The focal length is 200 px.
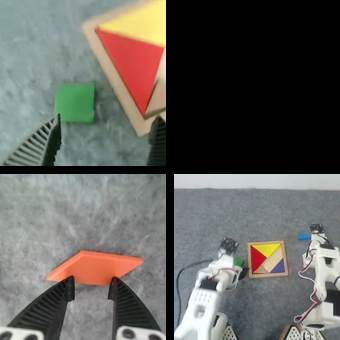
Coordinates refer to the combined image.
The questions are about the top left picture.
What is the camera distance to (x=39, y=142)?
0.314 ft

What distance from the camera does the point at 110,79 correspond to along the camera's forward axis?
0.570 feet

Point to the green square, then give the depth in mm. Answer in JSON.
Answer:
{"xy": [75, 103], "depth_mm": 162}

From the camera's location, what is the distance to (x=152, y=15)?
0.591ft

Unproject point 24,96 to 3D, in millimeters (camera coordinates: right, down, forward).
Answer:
(-51, 12, 173)

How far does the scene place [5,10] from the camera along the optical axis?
0.643 feet

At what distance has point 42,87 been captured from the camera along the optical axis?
0.174 metres

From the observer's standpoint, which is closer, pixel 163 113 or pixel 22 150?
pixel 22 150

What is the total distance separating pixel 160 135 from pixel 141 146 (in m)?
0.070

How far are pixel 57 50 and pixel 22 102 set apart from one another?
56 mm

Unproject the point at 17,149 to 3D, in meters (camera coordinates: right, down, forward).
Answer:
(-0.030, 0.031, 0.090)

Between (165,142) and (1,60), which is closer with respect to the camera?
(165,142)

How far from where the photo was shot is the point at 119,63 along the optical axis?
0.569ft

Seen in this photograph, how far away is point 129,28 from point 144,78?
0.155 ft

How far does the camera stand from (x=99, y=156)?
16.5cm

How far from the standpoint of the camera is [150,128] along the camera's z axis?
0.164 meters
